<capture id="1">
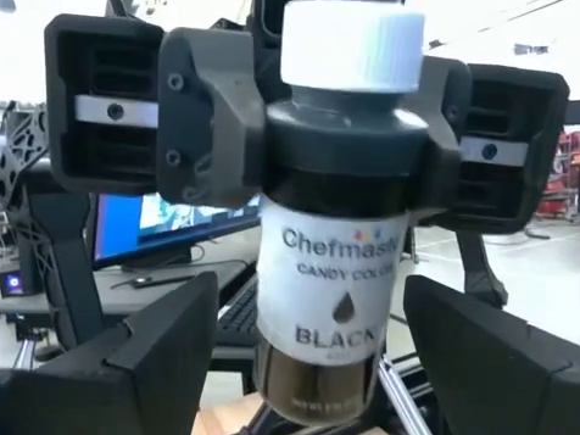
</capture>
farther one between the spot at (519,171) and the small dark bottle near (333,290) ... The spot at (519,171)
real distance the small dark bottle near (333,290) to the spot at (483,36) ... 5943 mm
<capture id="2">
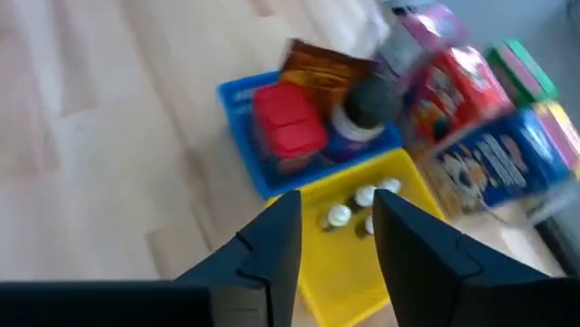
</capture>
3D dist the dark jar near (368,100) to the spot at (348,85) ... 37 mm
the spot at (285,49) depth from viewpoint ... 433 mm
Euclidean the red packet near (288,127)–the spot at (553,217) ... 353 mm
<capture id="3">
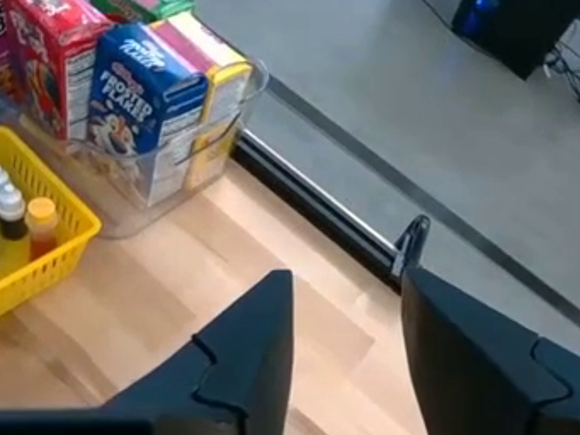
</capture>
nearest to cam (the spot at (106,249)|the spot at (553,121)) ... The spot at (106,249)
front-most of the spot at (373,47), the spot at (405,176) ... The spot at (405,176)
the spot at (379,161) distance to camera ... 1937 mm
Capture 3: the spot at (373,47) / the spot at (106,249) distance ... 2170 mm
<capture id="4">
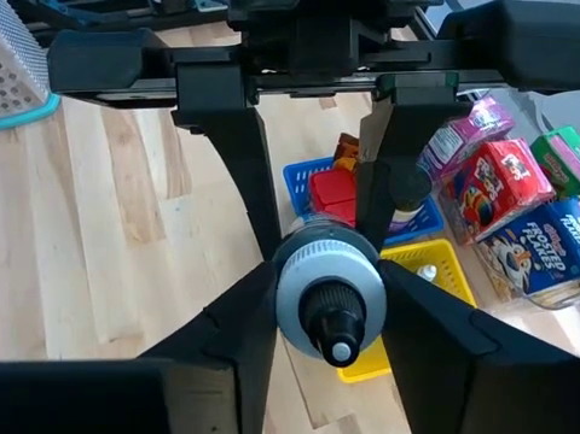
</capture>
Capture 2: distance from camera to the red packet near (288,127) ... 291 mm
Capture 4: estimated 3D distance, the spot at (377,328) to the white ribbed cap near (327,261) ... 20 mm
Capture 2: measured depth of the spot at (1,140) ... 315 mm
